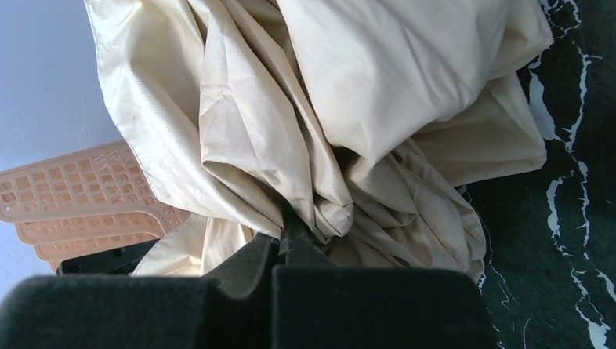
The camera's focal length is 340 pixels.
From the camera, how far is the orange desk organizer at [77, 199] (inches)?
19.3 in
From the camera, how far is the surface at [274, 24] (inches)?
5.0 in
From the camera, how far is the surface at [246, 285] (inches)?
2.7 in
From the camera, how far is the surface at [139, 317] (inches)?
1.2 in
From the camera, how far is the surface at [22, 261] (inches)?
26.3 in
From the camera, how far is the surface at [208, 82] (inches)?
4.8 in
